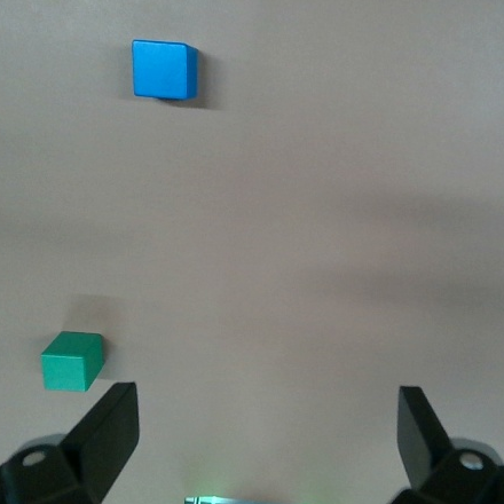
Were the photo printed and hung upside down on a wall, which of the green cube at [73, 356] or the blue block at [165, 67] would be seen nearer the floor?
a. the blue block
b. the green cube
Answer:
a
Numbering the items starting from the image's right edge, which gets number 1, the blue block at [165, 67] or the green cube at [73, 356]?
a. the green cube
b. the blue block
Answer:
b
Tapping the blue block at [165, 67] on its right side as the camera sees it: will that move the blue block at [165, 67] away from the green cube at [73, 356]?
a. yes
b. no
Answer:
b
